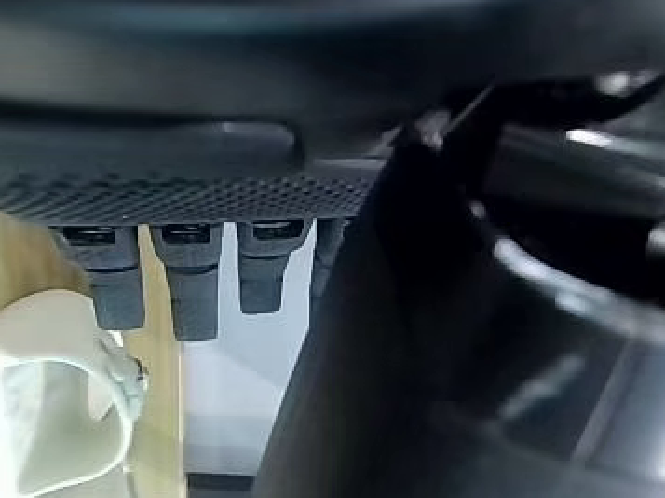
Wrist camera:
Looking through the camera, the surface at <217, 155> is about 64 millimeters away.
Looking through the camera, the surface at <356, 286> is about 61 millimeters away.
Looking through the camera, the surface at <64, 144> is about 60 millimeters away.
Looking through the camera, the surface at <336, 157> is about 69 millimeters away.
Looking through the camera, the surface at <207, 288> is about 155 millimeters away.
